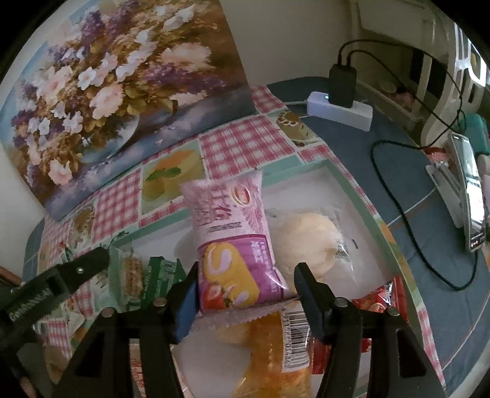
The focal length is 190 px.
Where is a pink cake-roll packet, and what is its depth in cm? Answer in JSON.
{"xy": [239, 275], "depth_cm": 9.1}
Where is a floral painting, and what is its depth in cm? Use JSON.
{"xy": [130, 78], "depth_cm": 20.2}
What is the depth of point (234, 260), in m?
0.093
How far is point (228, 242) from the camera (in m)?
0.095
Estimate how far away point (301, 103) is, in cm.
29.5
